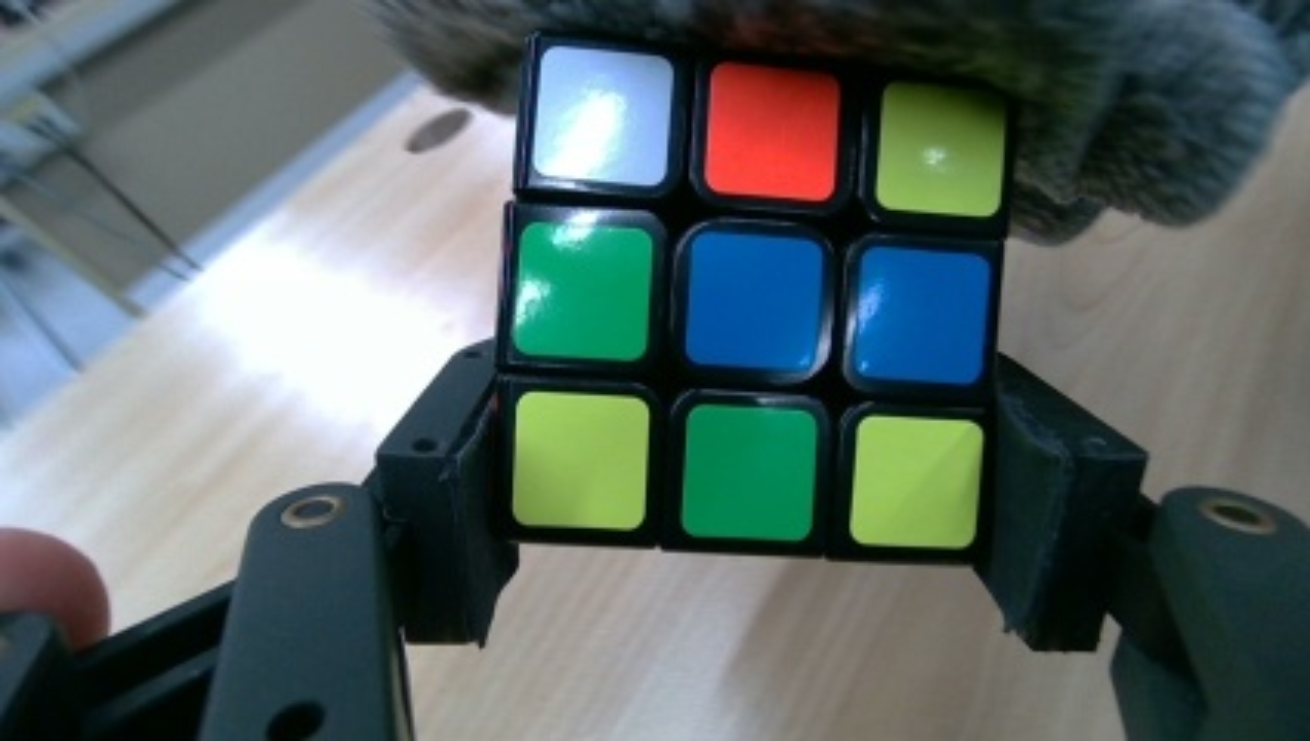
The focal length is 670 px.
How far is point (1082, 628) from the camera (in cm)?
7.5
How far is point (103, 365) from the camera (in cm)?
39.2
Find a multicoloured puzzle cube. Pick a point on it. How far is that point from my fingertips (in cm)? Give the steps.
Where the fingertips would meet: at (715, 408), depth ≈ 11.2 cm
Multicoloured puzzle cube: at (758, 217), depth ≈ 8.3 cm
Ahead = object depth - fingertip depth = 8.3 - 11.2 = -2.9 cm
Right of the fingertips ≈ 0.3 cm
Down from the fingertips ≈ -2.5 cm
Straight-line distance = √(ahead² + right² + down²) = √((-2.9)² + 0.3² + (-2.5)²) = 3.8 cm
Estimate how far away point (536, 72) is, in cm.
8.0
